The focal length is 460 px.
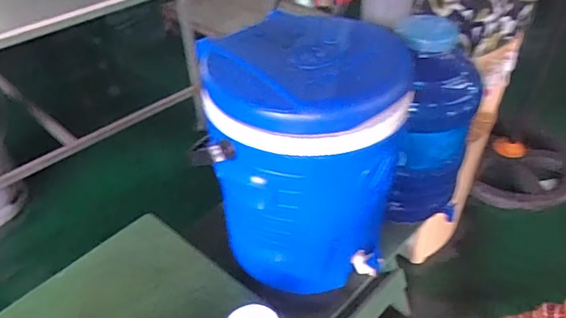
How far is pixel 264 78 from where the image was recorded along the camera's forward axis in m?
0.633

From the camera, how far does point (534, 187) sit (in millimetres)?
2053

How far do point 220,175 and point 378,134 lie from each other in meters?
0.254

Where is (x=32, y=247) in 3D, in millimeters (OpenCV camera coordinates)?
(-1057, 378, 2003)

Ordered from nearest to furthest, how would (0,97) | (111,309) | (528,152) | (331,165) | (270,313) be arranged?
1. (331,165)
2. (270,313)
3. (111,309)
4. (0,97)
5. (528,152)

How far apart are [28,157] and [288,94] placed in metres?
1.627

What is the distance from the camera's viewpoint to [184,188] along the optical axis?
207.6 cm

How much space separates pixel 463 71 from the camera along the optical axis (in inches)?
35.15

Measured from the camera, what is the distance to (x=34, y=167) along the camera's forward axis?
1885mm

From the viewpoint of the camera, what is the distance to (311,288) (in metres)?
0.825

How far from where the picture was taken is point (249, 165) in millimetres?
644

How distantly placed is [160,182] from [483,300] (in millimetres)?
1394

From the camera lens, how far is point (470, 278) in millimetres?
1662

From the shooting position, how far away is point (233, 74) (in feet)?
2.114

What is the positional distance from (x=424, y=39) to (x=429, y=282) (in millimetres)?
999

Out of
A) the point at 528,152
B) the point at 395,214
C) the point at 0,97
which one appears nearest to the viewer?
the point at 395,214

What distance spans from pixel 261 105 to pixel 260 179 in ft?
0.378

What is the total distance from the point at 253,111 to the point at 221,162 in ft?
0.405

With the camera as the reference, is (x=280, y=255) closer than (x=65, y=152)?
Yes

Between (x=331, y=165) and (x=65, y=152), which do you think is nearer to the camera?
(x=331, y=165)

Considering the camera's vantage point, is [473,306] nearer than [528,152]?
Yes

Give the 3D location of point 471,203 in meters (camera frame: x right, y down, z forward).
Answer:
(0.780, 0.183, 1.847)

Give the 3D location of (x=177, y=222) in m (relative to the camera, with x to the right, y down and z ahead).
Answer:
(-0.476, 0.287, 2.112)
